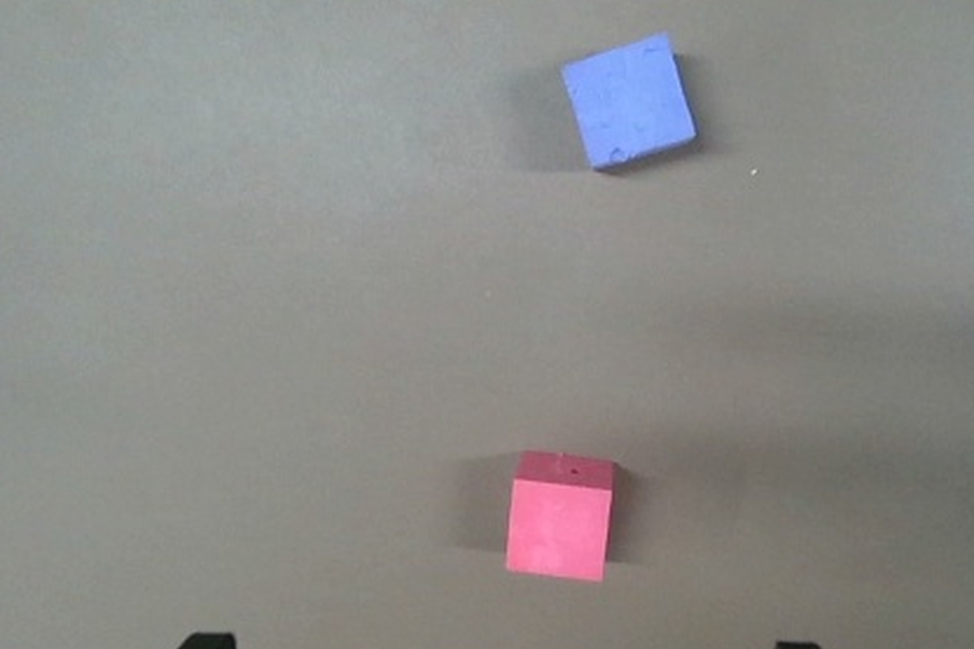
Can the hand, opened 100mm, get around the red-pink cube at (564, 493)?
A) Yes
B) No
A) Yes
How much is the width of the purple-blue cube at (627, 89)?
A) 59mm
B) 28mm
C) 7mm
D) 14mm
A) 59mm
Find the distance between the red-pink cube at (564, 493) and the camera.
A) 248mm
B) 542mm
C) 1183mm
B) 542mm
